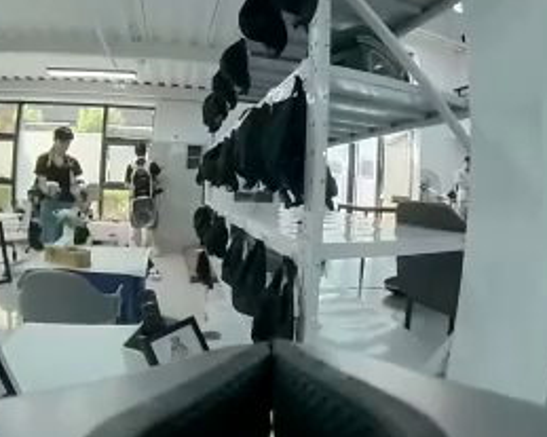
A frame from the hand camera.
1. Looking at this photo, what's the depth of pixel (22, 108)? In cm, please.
377.4 centimetres
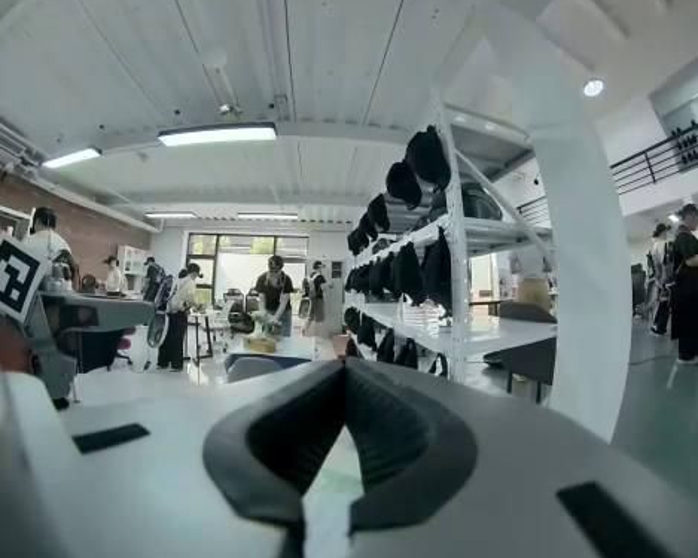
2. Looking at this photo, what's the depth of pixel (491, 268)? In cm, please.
551.8 centimetres
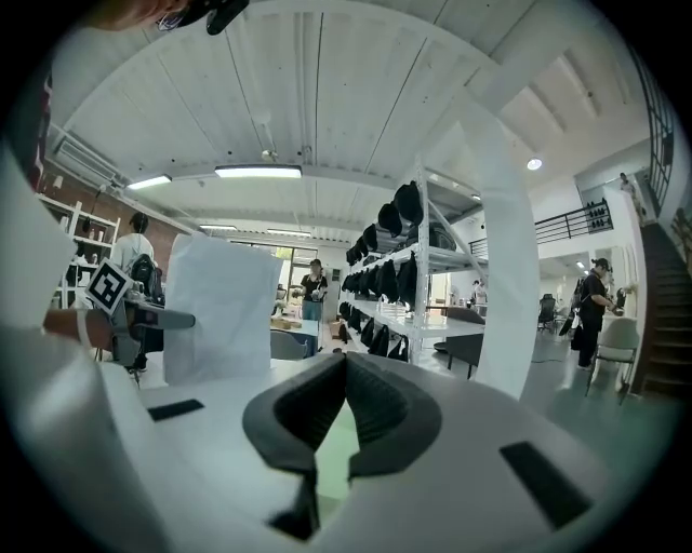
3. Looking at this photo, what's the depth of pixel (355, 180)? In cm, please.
208.4 centimetres
